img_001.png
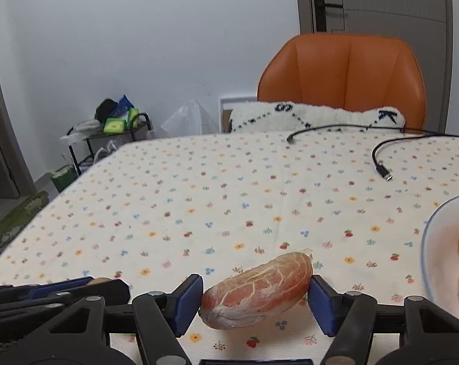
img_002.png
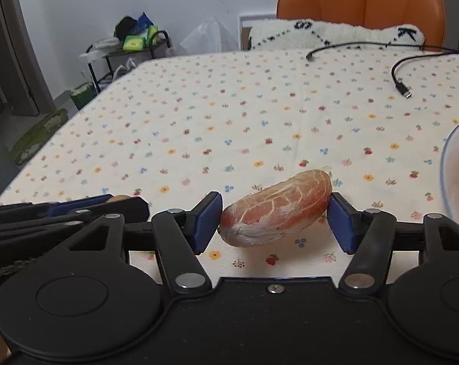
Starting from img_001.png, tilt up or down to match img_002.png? Down
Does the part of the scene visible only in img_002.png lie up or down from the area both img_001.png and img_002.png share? Down
